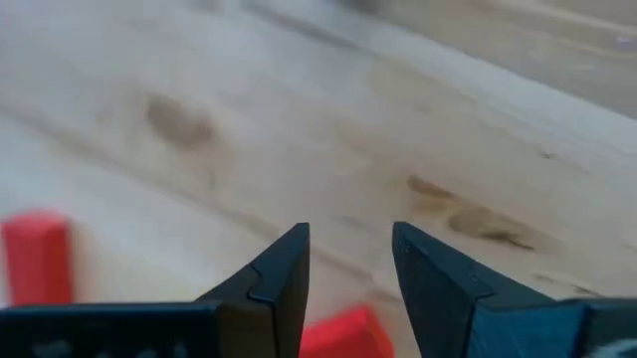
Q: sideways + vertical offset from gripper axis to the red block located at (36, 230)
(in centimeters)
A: left: 15.0 / down: 2.1
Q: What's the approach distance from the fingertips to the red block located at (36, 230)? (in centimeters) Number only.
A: 3.9
